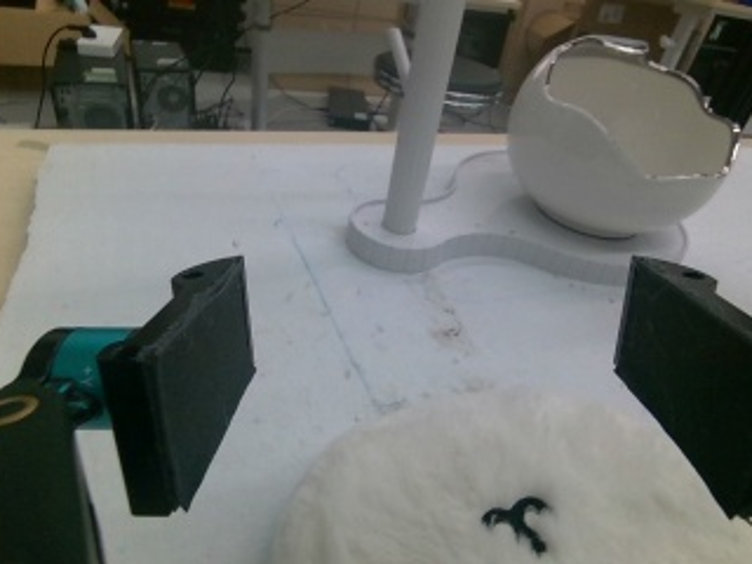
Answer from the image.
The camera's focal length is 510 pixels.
(1) To remove the white bowl at column 633, row 123 from the shot by discarding one half, left or right, which half goes?
Solution: right
(2) Taking x to grow rightward, would the offset dx = x_centre - x_object for the white bowl at column 633, row 123 be positive or negative?
Solution: negative
